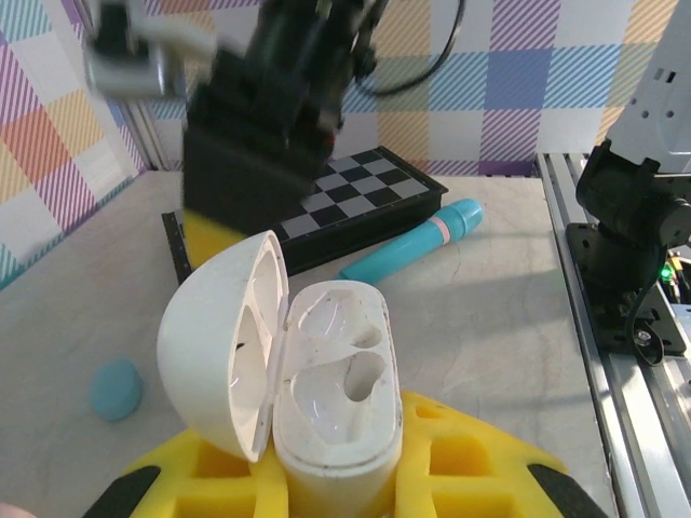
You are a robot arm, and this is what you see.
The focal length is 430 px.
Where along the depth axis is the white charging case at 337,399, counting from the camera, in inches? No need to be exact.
3 inches

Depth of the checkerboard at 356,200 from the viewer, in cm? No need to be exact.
57 centimeters

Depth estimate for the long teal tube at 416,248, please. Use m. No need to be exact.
0.50 meters

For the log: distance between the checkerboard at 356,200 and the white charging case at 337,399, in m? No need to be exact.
0.51 meters

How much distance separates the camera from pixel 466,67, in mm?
647 millimeters

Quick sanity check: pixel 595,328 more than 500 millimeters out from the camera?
no

